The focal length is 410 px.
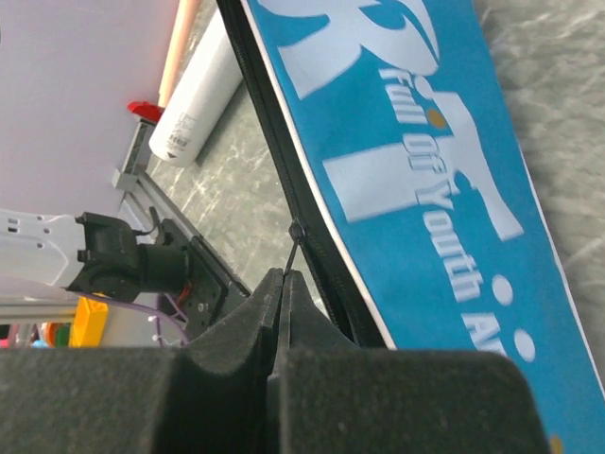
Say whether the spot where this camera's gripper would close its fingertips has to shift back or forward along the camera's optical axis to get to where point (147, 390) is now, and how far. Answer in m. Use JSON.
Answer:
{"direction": "back", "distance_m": 0.118}

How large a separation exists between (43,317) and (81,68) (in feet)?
1.43

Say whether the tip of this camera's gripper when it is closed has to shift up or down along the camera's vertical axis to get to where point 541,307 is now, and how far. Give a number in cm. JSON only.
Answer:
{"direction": "down", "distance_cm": 2.0}

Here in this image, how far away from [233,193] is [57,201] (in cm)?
39.3

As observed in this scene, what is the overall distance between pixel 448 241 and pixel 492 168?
62 millimetres

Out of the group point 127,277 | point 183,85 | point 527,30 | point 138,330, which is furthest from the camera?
point 138,330

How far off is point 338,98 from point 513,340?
12.9 cm

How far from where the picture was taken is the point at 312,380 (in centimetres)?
3.2

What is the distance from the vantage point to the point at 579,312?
0.23 meters

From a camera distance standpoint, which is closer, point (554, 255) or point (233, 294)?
point (554, 255)

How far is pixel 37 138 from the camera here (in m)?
0.64

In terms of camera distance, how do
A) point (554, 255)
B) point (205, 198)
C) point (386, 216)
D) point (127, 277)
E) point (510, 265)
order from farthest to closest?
point (205, 198), point (127, 277), point (554, 255), point (510, 265), point (386, 216)

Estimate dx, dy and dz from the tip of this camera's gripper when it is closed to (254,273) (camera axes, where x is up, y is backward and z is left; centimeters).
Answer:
(-3.3, -30.2, 4.6)

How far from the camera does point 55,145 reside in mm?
661

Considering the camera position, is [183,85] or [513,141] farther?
[183,85]

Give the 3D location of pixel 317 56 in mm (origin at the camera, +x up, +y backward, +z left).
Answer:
(78, -187, -7)

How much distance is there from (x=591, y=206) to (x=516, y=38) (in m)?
0.13

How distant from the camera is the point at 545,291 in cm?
19.8

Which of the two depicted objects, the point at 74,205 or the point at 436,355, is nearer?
the point at 436,355

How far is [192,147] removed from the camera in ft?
1.81

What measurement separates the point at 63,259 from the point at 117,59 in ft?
1.29

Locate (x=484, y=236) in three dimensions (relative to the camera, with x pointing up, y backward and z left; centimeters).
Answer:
(-0.5, -18.7, -8.3)

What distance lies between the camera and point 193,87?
502 mm

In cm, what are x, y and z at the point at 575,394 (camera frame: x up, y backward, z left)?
(-7.5, -18.3, -12.3)

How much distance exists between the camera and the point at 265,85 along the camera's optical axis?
0.18 meters

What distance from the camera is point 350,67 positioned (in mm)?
191

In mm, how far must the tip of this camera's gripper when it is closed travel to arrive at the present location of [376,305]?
36
